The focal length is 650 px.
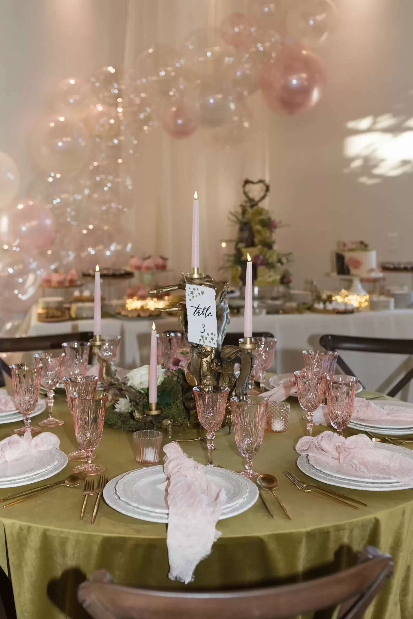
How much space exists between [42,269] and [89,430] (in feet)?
11.2

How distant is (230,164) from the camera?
5.72 metres

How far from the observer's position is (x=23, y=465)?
153cm

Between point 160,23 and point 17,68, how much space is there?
1.28 meters

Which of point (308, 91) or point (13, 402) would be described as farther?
point (308, 91)

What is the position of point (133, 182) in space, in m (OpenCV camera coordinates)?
(-0.61, -1.06, 5.39)

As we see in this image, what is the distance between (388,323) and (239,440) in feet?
9.07

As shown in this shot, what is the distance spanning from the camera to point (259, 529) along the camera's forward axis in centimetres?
125

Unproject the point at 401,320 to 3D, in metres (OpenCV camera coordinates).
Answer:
(1.20, 0.07, 4.02)

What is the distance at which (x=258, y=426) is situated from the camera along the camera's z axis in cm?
143

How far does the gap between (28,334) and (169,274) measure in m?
1.50

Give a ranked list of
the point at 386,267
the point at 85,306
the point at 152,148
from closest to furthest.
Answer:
the point at 85,306 < the point at 386,267 < the point at 152,148

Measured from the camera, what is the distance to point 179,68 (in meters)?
4.94

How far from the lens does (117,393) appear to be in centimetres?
190

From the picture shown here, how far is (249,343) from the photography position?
5.45 feet

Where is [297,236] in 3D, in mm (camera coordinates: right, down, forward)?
(882, -711, 6286)

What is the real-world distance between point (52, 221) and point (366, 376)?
2485 millimetres

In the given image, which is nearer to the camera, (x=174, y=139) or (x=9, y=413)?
(x=9, y=413)

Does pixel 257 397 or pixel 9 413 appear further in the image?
pixel 9 413

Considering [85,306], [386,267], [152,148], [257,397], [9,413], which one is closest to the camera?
[257,397]

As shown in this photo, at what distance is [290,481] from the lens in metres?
1.49

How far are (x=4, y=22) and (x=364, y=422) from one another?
191 inches

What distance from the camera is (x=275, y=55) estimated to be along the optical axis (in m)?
5.15
